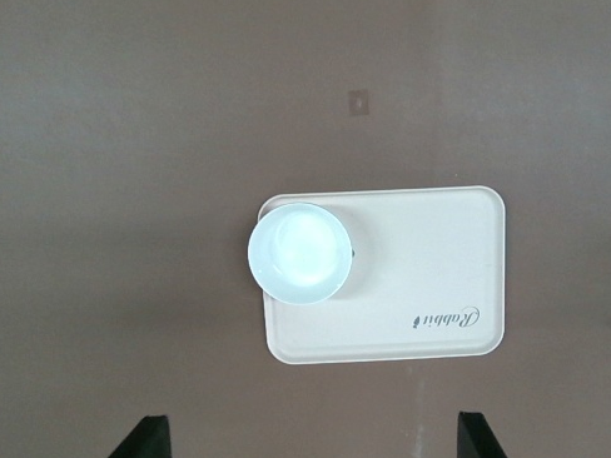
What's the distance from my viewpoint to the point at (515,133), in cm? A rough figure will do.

It's roughly 58 centimetres from the lens.

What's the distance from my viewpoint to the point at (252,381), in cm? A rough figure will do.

It's roughly 64 centimetres from the lens.

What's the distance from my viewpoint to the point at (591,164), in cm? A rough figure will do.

It's roughly 57 centimetres from the lens.

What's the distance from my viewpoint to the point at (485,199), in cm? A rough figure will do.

It's roughly 59 centimetres from the lens.

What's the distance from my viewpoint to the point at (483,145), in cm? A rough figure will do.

It's roughly 58 centimetres from the lens.

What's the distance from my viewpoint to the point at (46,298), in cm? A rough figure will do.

It's roughly 65 centimetres from the lens.

